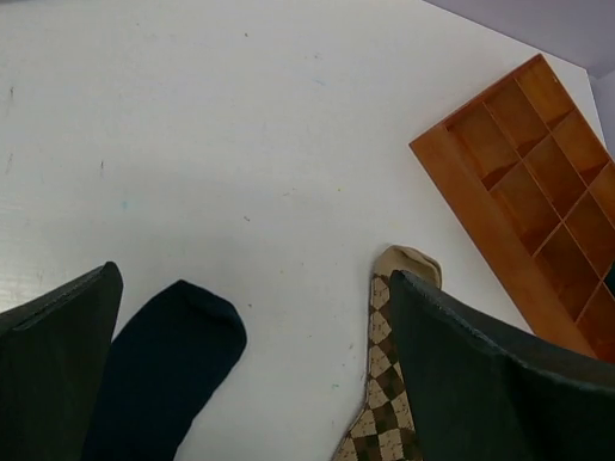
Looking at this frame, how far are the fingertips from the tan argyle sock located at column 377, row 458? I need it in centimeters.
Answer:
31.8
